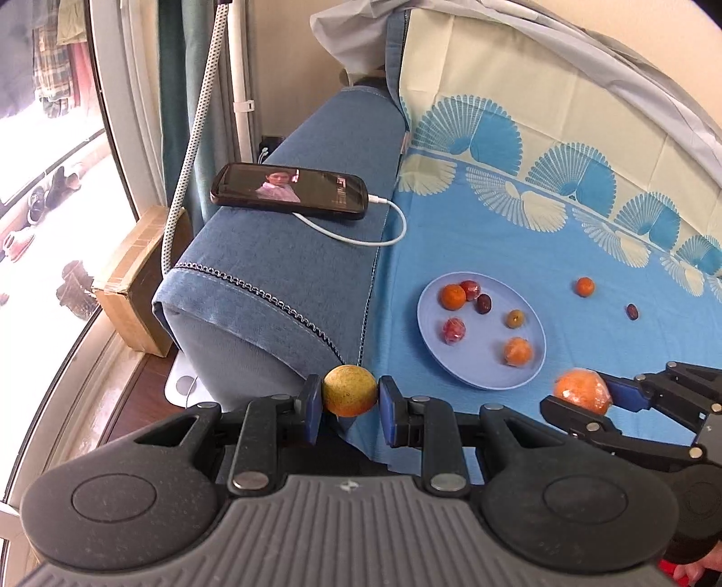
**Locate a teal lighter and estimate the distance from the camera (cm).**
I can't find the teal lighter in this picture.

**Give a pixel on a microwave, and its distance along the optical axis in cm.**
No microwave in view, so I can't say.

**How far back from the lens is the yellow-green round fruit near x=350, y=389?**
13.3 cm

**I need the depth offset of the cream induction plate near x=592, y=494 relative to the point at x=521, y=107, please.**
I can't spot any cream induction plate.

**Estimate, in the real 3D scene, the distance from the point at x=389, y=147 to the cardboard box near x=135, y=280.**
71.5 cm

